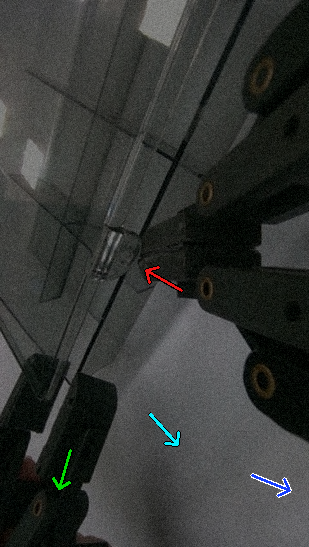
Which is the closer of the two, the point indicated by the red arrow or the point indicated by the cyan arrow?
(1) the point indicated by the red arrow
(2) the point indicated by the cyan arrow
1
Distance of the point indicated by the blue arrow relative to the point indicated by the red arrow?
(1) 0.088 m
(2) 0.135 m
2
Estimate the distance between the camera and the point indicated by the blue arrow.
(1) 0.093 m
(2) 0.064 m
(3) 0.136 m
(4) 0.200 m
3
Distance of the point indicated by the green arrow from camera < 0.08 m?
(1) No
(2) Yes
1
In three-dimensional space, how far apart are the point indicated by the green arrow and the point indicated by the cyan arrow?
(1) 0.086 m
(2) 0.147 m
1
